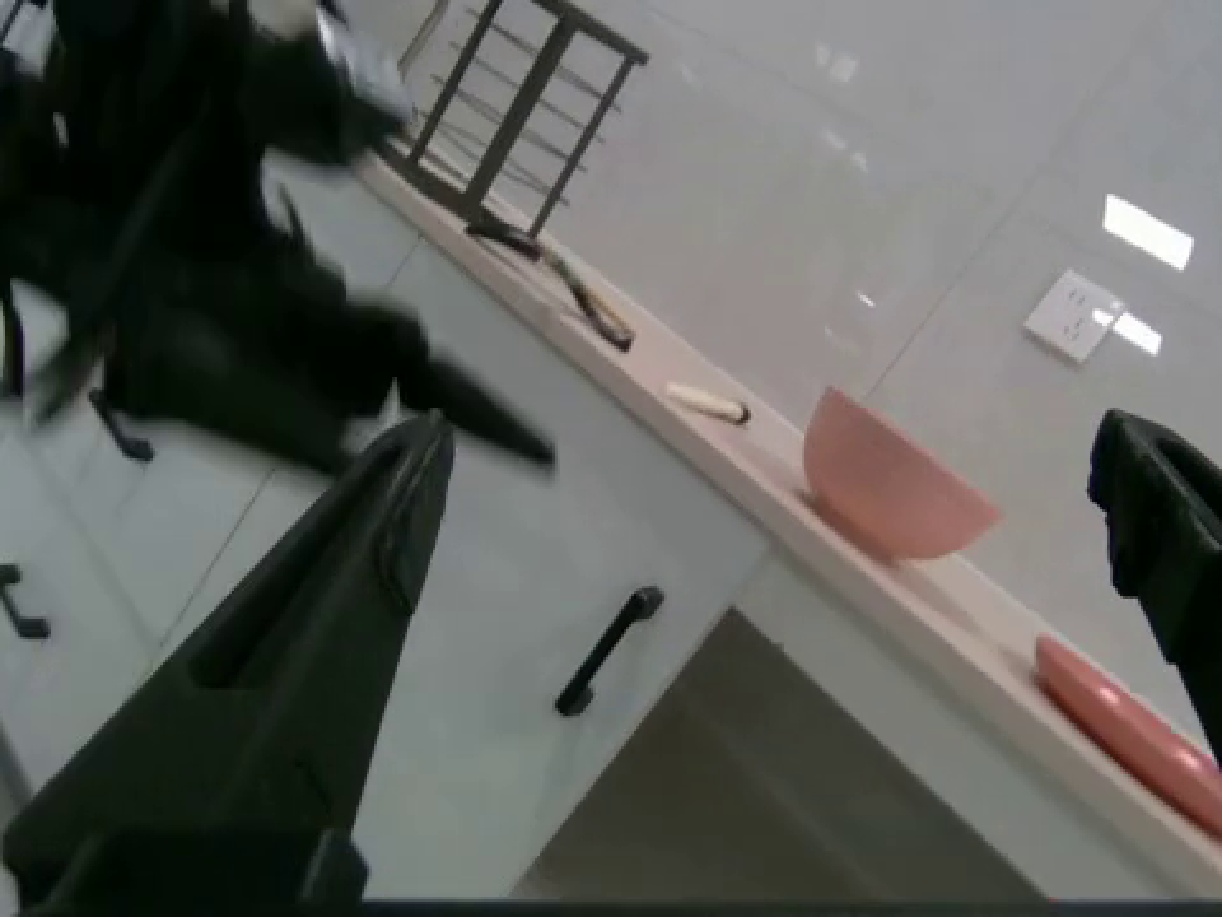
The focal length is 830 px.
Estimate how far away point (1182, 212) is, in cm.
95.3
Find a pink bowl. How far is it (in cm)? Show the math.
Pixel: (894, 500)
Edge pixels: (808, 434), (958, 549)
Apparent span = √((958 - 808)² + (549 - 434)²) = 189 px
Physical span ≈ 12.1 cm
Distance from the camera = focal length × physical span / apparent span = 830 × 12.1 / 189 = 53.1 cm
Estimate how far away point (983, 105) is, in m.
1.079
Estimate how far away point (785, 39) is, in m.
1.237
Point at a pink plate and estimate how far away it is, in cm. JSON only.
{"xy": [1134, 747], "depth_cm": 44.2}
